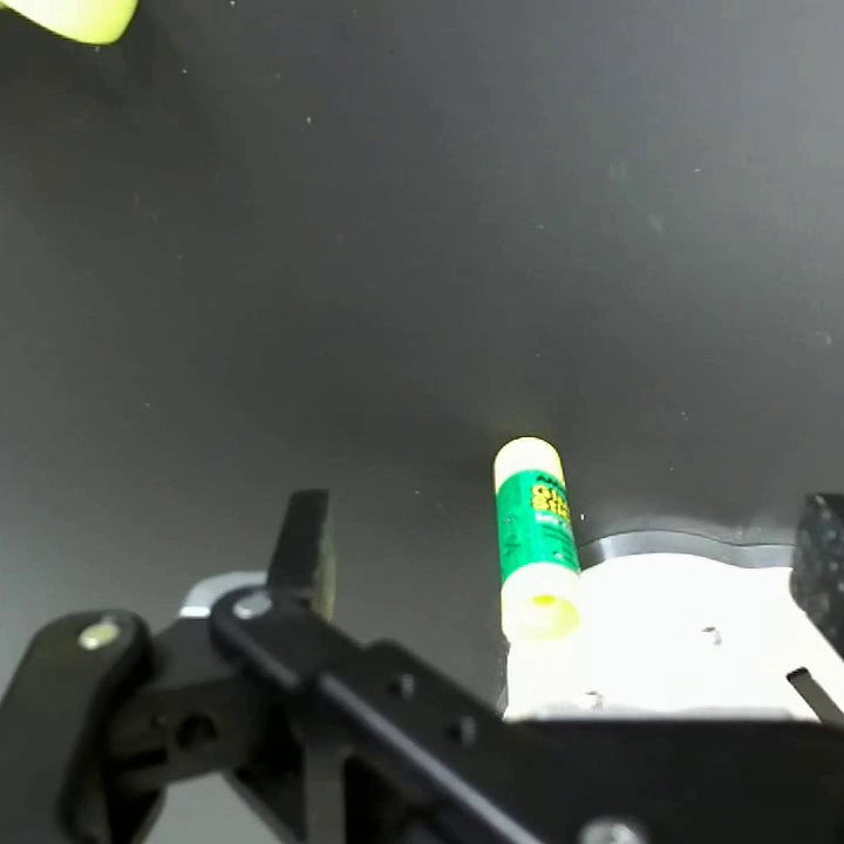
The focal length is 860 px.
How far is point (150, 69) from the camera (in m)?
0.336
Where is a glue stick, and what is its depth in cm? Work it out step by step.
Location: (536, 540)
Endpoints: (500, 541), (572, 537)
Apparent span = sqrt((572 - 500)^2 + (541 - 537)^2) = 72 px
Actual span ≈ 2.8 cm
Depth = focal length * actual span / apparent span = 860 * 2.8 / 72 = 33.4 cm
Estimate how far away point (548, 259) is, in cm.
36.1
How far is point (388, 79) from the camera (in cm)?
33.2
